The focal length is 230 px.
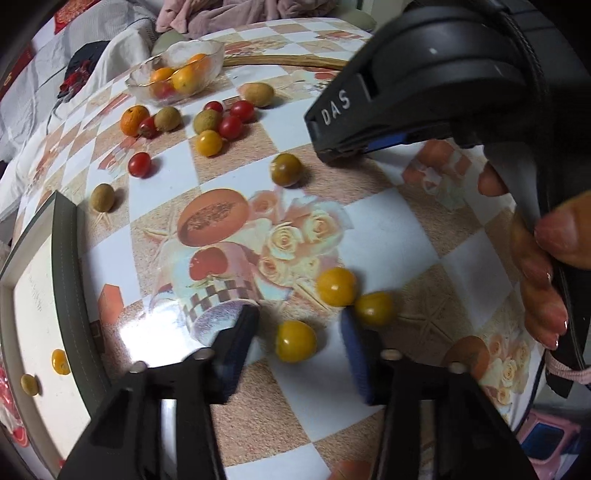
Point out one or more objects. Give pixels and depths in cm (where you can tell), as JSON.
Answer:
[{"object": "yellow cherry tomato", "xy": [296, 340], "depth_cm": 10.4}, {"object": "grey-rimmed tray", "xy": [70, 281]}]

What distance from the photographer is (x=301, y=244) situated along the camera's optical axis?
14.0 centimetres

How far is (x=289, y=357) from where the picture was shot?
104 mm

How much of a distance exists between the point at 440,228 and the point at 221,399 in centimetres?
17.1

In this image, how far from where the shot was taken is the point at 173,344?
0.117m

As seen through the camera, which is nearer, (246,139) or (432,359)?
(432,359)

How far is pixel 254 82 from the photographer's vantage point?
0.204 metres

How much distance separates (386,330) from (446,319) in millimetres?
46

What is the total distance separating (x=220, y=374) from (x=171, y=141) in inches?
7.96

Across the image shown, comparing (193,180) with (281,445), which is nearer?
(281,445)

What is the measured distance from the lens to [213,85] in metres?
0.205

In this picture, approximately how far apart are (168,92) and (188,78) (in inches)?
1.00

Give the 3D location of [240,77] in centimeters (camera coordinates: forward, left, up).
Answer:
(21.0, 6.9, 21.1)

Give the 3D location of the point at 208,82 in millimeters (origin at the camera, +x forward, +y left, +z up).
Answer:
(191, 102, 193)

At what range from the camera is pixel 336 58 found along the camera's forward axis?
23.5 centimetres

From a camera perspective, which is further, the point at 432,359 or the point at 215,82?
the point at 215,82

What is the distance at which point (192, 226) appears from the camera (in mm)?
143

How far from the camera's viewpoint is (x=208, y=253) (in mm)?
137
